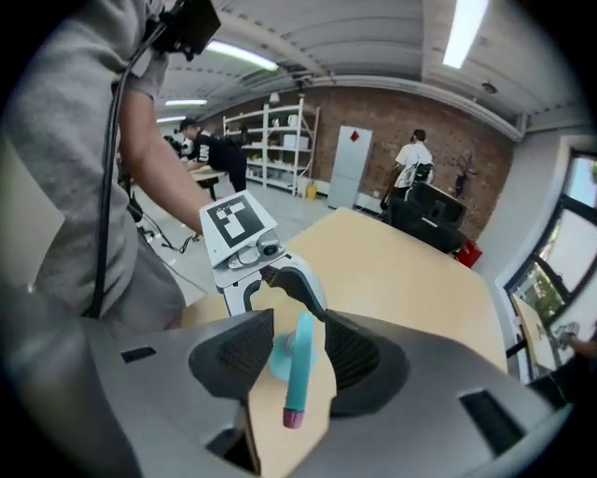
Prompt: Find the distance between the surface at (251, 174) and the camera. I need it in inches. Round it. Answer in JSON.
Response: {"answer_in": 142}

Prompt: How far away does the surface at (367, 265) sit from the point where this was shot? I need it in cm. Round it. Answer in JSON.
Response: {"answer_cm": 47}

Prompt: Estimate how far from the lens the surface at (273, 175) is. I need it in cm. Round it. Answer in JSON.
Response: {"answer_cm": 360}

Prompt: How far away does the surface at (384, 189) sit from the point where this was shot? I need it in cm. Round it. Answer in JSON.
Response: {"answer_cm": 248}

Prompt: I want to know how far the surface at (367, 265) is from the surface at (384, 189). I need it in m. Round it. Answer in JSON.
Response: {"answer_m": 2.74}

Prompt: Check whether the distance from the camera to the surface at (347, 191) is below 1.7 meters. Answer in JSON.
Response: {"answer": false}

